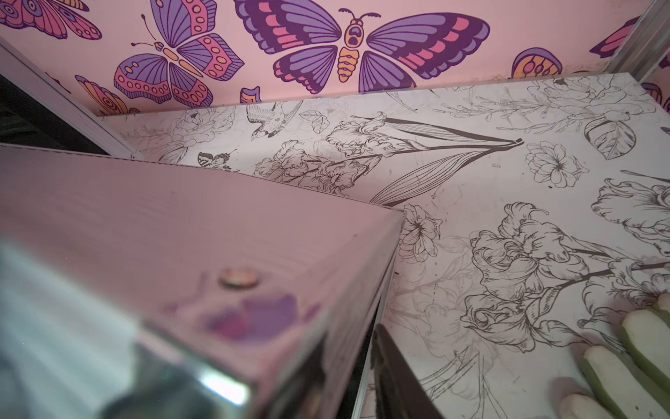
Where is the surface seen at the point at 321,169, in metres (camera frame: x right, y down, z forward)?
(-0.010, -0.047, 0.328)

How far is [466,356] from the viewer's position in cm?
18.9

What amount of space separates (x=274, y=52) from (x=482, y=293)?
1.448 ft

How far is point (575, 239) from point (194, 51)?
59.2 centimetres

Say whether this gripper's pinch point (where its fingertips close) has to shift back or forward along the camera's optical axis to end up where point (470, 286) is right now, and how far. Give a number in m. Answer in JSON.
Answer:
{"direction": "forward", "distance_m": 0.121}

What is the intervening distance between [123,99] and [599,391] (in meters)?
0.815

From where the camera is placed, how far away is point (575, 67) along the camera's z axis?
1.196 ft

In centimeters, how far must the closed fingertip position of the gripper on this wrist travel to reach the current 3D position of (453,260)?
18.2

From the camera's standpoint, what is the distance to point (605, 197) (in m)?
0.239

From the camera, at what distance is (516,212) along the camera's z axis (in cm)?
24.6

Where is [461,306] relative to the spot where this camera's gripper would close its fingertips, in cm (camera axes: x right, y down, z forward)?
(11.7, 3.2, 11.4)

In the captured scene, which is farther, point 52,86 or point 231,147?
point 231,147

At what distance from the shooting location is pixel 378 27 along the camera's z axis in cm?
35.9

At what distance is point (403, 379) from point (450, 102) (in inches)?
15.06

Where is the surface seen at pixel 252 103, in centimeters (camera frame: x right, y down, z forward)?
(-15.9, -19.9, 48.9)

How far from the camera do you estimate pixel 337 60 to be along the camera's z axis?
0.403m

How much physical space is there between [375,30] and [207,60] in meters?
0.303

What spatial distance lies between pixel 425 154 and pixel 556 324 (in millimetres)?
202

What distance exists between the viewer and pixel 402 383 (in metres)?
0.066

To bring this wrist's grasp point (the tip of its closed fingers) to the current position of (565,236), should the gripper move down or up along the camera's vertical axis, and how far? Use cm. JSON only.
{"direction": "up", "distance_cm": 2.3}

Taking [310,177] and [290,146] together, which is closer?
[310,177]

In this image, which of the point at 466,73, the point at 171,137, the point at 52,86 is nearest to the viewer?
the point at 52,86

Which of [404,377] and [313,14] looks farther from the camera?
[313,14]

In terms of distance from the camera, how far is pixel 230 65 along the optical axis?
1.425ft

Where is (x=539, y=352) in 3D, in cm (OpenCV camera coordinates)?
(16.4, 10.6, 18.3)

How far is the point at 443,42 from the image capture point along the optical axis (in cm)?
36.2

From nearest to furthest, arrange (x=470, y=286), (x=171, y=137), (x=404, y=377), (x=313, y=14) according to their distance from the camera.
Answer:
(x=404, y=377) < (x=470, y=286) < (x=313, y=14) < (x=171, y=137)
